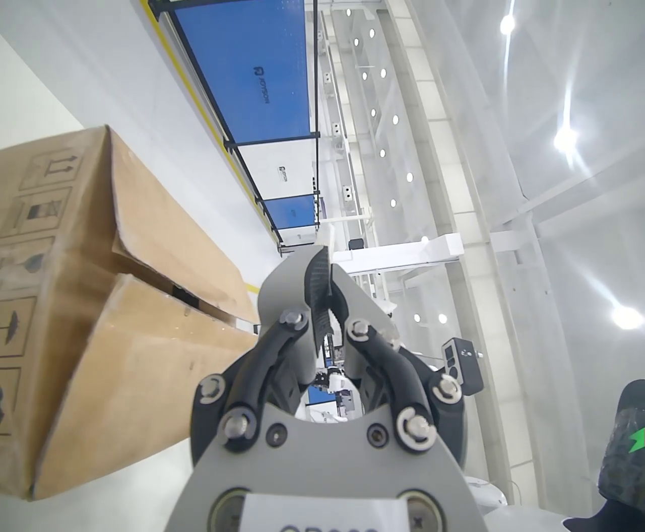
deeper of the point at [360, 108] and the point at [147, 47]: The point at [360, 108].
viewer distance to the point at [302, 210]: 15.4 ft.
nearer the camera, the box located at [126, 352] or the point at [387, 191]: The box located at [126, 352].
